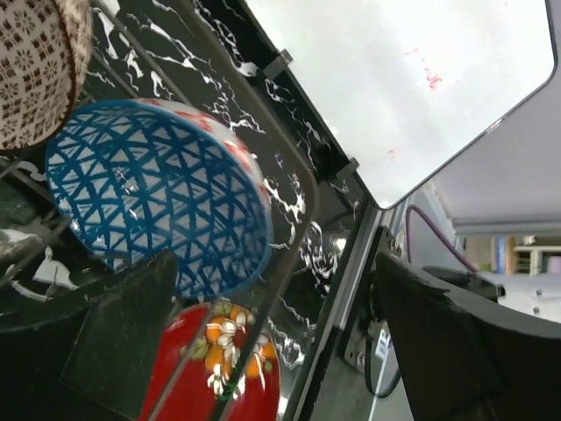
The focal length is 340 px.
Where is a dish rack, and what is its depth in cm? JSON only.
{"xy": [281, 271], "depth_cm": 35.1}
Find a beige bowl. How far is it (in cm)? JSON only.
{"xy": [46, 34], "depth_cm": 14.9}
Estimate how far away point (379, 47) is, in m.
0.36
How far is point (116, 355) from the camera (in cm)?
9.5
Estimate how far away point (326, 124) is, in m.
0.38
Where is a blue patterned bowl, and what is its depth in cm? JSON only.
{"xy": [149, 175], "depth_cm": 19.6}
